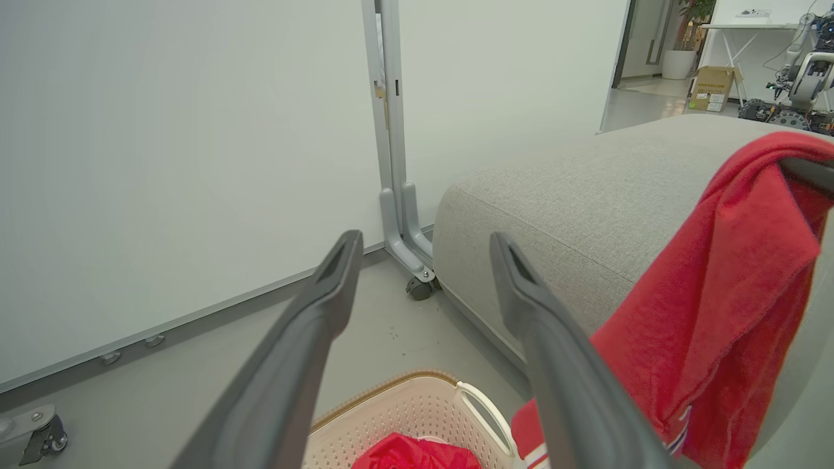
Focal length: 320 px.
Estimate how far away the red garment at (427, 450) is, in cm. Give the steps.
Actual size: about 14.7 cm
Endpoints: (367, 450), (470, 450)
Size in pixels = 470 - 367 = 103 px
Distance from the camera = focal length * actual size / size in pixels = 320 * 14.7 / 103 = 45.7 cm
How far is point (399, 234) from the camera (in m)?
0.912
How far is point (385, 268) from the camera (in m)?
0.918
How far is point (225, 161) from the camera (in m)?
0.610
